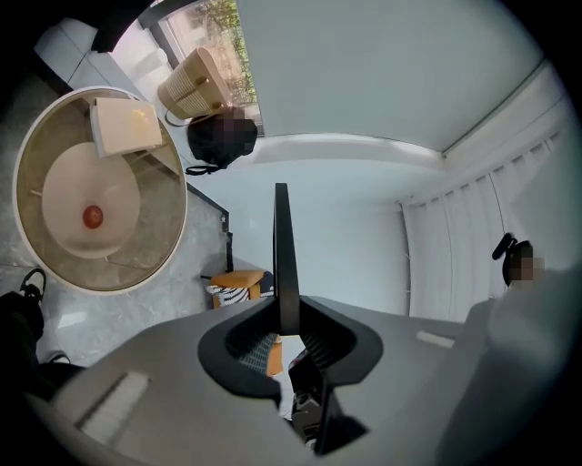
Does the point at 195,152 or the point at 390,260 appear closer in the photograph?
the point at 195,152

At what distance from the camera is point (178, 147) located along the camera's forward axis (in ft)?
1.865

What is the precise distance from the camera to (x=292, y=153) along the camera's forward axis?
2.750 ft

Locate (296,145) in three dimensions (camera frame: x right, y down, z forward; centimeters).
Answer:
(3.9, -58.6, 84.8)

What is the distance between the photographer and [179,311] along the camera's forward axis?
2.604 ft

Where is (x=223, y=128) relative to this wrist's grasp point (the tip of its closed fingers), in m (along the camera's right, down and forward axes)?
(-0.325, -0.529, 0.403)

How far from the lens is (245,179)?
1.006 meters

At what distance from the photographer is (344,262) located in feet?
5.634

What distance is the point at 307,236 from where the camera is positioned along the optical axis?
1766 mm

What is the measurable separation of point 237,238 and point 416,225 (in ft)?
8.496

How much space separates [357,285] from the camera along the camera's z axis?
1679mm

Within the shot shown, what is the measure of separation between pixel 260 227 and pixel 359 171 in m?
1.328

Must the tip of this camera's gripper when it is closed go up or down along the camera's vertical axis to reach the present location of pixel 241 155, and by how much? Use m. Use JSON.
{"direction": "up", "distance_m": 0.435}

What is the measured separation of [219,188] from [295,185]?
2.213 ft

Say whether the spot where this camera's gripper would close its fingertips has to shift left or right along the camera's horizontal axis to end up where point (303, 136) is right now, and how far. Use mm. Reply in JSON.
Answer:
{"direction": "right", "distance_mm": 77}

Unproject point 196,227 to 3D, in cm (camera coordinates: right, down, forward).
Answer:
(-92.0, -2.6, 118.3)

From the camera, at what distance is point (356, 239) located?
174.3cm

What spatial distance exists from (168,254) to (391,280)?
2.377m

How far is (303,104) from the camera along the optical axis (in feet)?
1.977

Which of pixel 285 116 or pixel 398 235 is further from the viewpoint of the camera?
pixel 398 235

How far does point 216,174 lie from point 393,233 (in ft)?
7.375

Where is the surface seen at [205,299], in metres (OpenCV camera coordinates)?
(-0.861, 0.694, 1.152)

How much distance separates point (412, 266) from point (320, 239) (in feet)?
4.741

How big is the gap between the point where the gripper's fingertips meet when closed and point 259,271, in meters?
1.552

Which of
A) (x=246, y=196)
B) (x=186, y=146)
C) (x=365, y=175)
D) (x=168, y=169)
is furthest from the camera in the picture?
(x=246, y=196)

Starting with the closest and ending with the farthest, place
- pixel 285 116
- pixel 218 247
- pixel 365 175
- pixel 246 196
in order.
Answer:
pixel 285 116
pixel 365 175
pixel 246 196
pixel 218 247

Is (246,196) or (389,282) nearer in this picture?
(246,196)
